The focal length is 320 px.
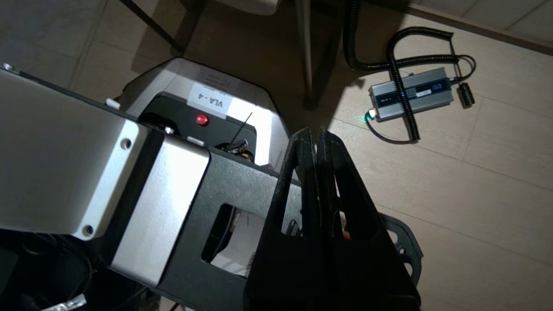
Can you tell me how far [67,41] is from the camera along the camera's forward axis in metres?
1.172

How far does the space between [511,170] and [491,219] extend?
15.8 centimetres

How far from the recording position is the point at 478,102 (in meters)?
0.939

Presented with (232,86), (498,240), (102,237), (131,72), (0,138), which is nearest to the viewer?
(0,138)

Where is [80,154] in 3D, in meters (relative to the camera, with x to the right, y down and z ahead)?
(-0.185, -0.001, 0.311)

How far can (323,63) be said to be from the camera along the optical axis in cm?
99.9

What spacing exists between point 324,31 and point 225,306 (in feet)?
2.890

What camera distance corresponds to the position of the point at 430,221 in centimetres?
96.4

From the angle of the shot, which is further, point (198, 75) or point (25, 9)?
point (25, 9)

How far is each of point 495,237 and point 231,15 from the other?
41.92 inches

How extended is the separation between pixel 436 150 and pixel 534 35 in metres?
0.395

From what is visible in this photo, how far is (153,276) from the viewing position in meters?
0.330

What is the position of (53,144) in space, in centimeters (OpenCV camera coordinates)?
(-18.8, -1.0, 27.7)

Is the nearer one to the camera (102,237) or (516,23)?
(102,237)

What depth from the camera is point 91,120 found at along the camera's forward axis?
30.7cm

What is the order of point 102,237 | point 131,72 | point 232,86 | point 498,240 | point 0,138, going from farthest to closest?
point 131,72 > point 498,240 > point 232,86 > point 102,237 > point 0,138

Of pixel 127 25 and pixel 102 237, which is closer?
pixel 102 237

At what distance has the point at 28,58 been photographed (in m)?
1.191

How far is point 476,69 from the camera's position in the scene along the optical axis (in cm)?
93.8

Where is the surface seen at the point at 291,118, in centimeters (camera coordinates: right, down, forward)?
(4.9, -11.8, 101.4)

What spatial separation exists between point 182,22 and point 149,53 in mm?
172

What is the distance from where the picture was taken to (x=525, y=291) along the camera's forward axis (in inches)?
36.54

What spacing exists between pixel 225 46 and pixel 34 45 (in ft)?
2.395
